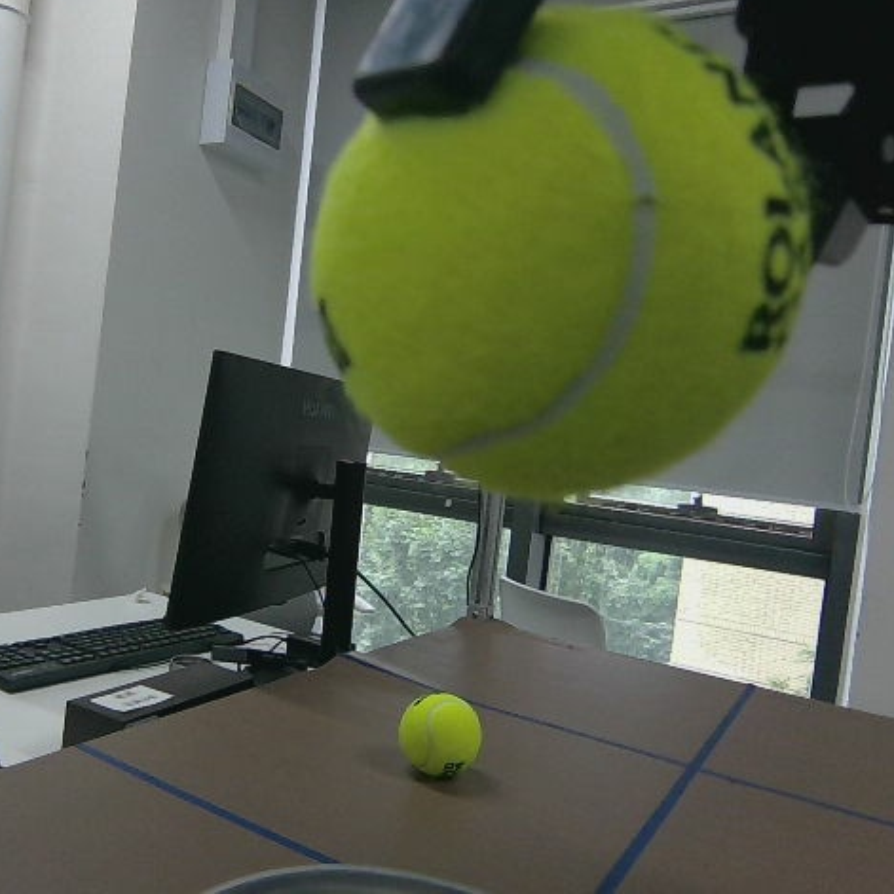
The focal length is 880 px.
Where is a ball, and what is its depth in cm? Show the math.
Location: (558, 272)
Opposite edges: (350, 393), (780, 132)
Size in the image = √((780 − 350)² + (393 − 132)²) = 503 px
Real size ≈ 6.5 cm
Depth = focal length × real size ÷ size in the image = 880 × 6.5 ÷ 503 = 11.4 cm
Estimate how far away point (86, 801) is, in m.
0.62
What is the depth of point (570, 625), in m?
1.96
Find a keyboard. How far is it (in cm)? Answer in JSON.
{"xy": [40, 661], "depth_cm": 118.5}
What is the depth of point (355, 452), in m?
1.35
